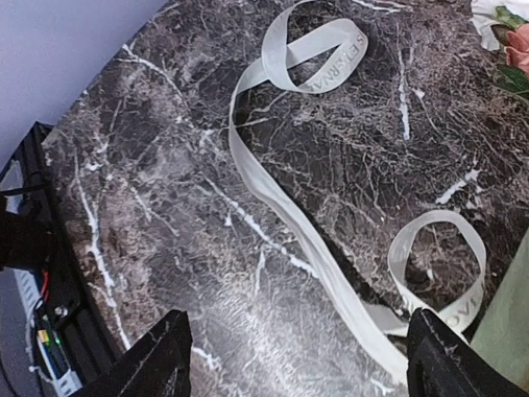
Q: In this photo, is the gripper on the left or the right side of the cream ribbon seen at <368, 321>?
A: left
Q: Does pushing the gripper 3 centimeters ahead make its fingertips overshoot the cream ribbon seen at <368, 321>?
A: No
